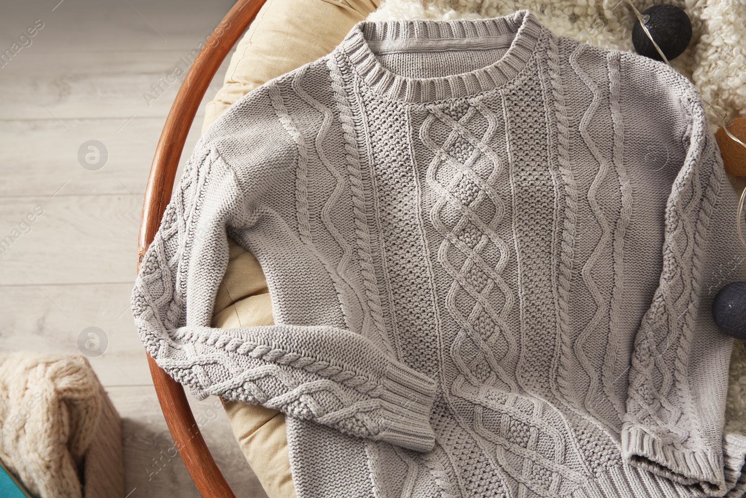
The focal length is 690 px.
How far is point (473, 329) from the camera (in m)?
0.636
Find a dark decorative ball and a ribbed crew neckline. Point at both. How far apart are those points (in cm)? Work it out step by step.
Dark decorative ball: pixel (663, 32), depth ≈ 71.7 cm
Ribbed crew neckline: pixel (451, 36), depth ≈ 66.7 cm
Offset across the image ≈ 22.8 cm
Depth offset = 71.7 − 66.7 = 5.0 cm
Total distance = √(offset across the image² + depth offset²) = √(22.8² + 5.0²) = 23.3 cm
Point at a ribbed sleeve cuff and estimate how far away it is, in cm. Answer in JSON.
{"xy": [671, 458], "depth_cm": 59.8}
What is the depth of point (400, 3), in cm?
71.8
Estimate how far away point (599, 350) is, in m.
0.670
